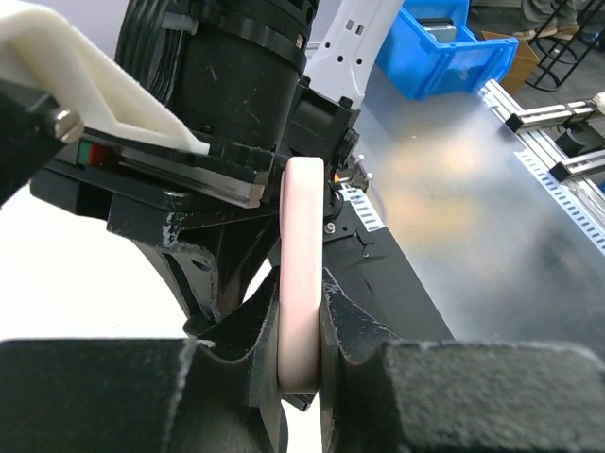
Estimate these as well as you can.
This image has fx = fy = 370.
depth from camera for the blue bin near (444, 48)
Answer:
22.8 in
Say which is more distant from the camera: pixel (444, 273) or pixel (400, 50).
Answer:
pixel (400, 50)
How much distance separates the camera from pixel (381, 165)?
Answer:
22.1 in
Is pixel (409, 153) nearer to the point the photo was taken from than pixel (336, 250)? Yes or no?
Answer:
no
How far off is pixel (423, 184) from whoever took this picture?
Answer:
22.0 in
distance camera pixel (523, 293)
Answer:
19.4 in
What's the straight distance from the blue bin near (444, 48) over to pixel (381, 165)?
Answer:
8.5 in
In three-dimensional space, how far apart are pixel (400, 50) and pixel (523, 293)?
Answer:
17.5 in
